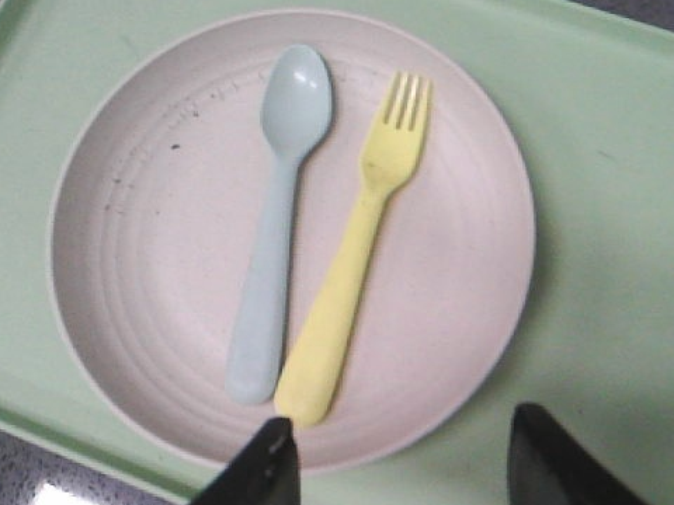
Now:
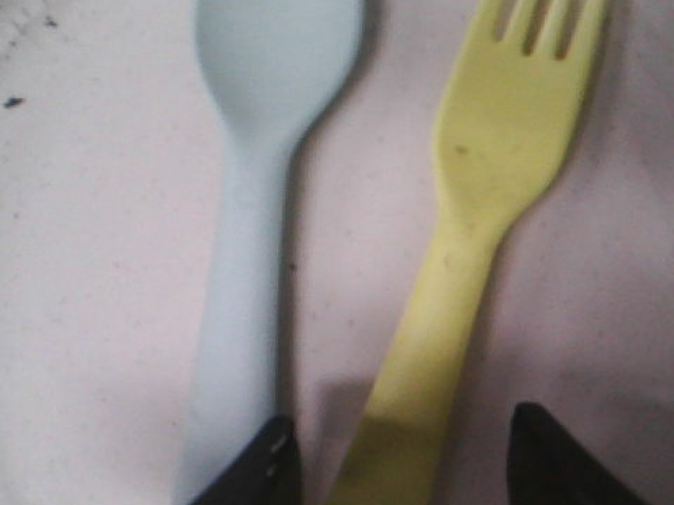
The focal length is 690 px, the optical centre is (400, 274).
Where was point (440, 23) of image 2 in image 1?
[363, 117]
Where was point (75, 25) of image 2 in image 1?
[206, 116]
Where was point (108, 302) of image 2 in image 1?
[210, 232]
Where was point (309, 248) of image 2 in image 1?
[305, 205]
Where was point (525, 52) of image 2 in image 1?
[397, 128]
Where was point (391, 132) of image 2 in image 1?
[342, 159]
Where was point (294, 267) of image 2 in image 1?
[297, 214]
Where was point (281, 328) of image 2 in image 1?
[291, 239]
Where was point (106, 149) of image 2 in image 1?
[215, 167]
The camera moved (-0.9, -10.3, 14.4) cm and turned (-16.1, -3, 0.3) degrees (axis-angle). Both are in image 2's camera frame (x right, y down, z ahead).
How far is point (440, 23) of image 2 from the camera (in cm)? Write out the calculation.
Match in image 1: (363, 117)
Lens distortion: small
Corrected for the turn = (363, 117) rotated by (16.1, 3, -0.3) degrees = (396, -107)
Shift in y = -107 − 23 = -130 px
Pixels from centre = -107 − 274 = -381 px
Depth = (focal length × move down − pixels from centre × move ahead) ÷ shift = (690 × (-10.3) − (-381) × 14.4) ÷ (-130) = (-7107 − (-5486.4)) ÷ (-130) = -1620.6 ÷ (-130) = 12.5 cm
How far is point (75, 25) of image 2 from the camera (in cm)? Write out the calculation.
Match in image 1: (206, 116)
Lens distortion: small
Corrected for the turn = (206, 116) rotated by (16.1, 3, -0.3) degrees = (224, -103)
Shift in x = 224 − 75 = 149 px
Pixels from centre = 224 − 400 = -176 px
Depth = (focal length × move right − pixels from centre × move ahead) ÷ shift = (690 × (-0.9) − (-176) × 14.4) ÷ 149 = (-621 − (-2534.4)) ÷ 149 = 1913.4 ÷ 149 = 12.8 cm
